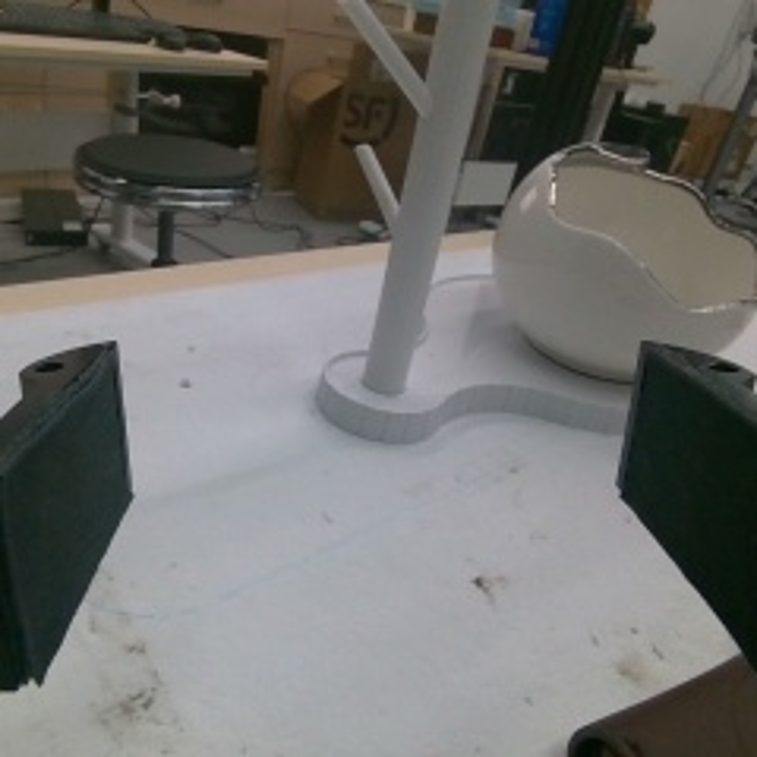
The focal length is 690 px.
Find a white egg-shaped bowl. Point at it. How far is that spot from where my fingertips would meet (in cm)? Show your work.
Where the fingertips would meet: at (374, 423), depth ≈ 11.4 cm
White egg-shaped bowl: at (622, 272), depth ≈ 30.7 cm
Ahead = object depth - fingertip depth = 30.7 - 11.4 = 19.3 cm
Right of the fingertips ≈ 12.8 cm
Down from the fingertips ≈ -5.5 cm
Distance = sqrt(ahead^2 + right^2 + down^2) = sqrt(19.3^2 + 12.8^2 + (-5.5)^2) = 23.8 cm
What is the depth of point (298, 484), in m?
0.267
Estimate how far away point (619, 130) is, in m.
3.428
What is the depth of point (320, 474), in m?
0.274
